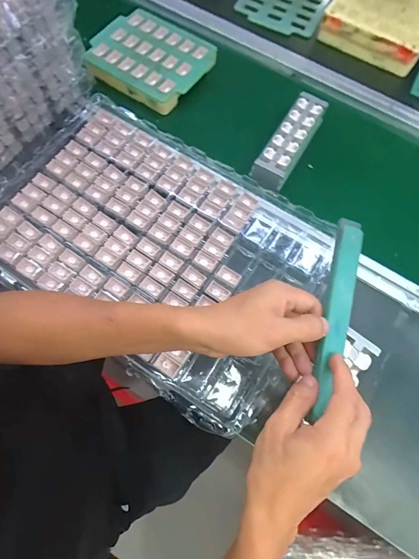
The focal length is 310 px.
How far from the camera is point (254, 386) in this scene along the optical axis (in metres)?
0.399

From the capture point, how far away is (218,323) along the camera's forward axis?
0.275 m

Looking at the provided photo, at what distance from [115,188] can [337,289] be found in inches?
14.80

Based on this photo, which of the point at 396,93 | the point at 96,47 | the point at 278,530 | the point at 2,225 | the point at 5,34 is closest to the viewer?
the point at 278,530

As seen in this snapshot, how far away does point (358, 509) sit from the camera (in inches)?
14.71

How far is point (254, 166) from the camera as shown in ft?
1.734

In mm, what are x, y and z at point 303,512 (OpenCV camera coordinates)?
(77, 193, 245)

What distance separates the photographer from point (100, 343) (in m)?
0.298

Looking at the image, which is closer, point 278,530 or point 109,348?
point 278,530

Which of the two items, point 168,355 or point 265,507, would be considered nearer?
point 265,507

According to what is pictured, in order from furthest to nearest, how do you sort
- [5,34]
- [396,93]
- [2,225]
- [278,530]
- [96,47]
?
[396,93] → [96,47] → [2,225] → [5,34] → [278,530]

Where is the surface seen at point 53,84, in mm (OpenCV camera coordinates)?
(-266, -328, 525)

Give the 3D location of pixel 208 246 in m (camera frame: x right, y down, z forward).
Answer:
(-0.003, -0.049, 0.483)

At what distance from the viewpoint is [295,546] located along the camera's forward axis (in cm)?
50.0

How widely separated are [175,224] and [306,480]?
1.238ft

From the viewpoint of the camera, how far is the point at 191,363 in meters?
0.421

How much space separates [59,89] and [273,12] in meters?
0.509

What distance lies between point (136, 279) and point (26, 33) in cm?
37.4

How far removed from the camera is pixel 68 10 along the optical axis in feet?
1.534

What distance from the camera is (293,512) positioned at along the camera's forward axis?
9.53 inches

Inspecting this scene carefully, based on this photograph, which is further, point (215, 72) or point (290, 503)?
point (215, 72)

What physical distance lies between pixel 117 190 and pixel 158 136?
0.407 feet

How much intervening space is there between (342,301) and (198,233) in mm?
255
